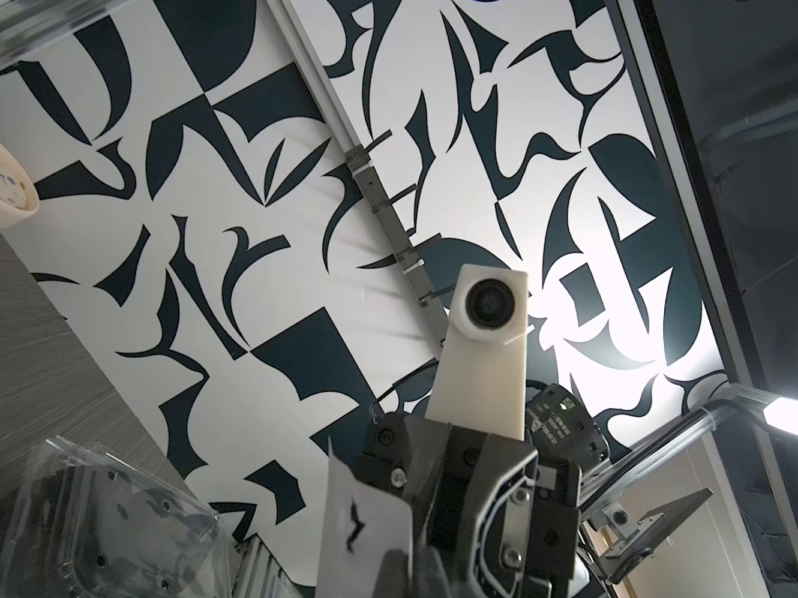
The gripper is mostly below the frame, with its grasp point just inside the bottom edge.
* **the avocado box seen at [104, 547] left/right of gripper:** left
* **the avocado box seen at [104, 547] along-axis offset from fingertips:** 140 mm
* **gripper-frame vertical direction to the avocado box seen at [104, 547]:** down
